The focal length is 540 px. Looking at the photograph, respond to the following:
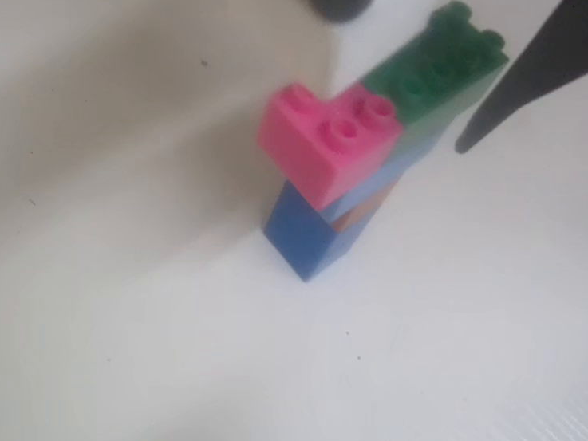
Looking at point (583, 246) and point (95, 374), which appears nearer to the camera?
point (95, 374)

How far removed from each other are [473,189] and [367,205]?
11.4 centimetres

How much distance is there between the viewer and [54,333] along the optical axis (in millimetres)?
195

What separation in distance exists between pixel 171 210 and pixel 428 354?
130mm

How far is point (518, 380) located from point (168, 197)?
0.18m

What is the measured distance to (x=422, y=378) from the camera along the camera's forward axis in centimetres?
23.6

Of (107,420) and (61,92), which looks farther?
(61,92)

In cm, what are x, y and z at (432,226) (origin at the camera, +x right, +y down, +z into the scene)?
(6.8, 0.5, 28.5)

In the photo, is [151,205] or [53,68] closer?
[151,205]

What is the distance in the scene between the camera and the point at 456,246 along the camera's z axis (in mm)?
283

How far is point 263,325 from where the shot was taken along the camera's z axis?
8.87 inches

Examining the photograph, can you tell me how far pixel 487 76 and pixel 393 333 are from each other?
0.11 metres

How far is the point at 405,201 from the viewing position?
0.29m

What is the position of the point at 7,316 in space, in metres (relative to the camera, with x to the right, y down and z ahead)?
(-0.112, 0.035, 0.192)

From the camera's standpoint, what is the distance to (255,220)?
0.830ft

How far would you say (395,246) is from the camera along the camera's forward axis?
27.1cm

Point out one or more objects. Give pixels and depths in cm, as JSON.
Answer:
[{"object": "pink block", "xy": [328, 171], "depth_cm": 16.8}]

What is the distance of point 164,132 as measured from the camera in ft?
0.87
